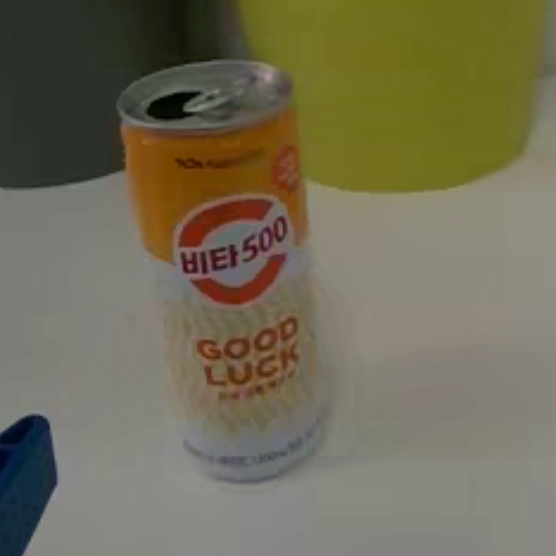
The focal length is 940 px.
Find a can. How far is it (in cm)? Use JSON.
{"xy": [229, 269], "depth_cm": 27.3}
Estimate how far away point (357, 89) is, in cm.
46.8
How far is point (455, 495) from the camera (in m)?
0.307
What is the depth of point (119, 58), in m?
0.511
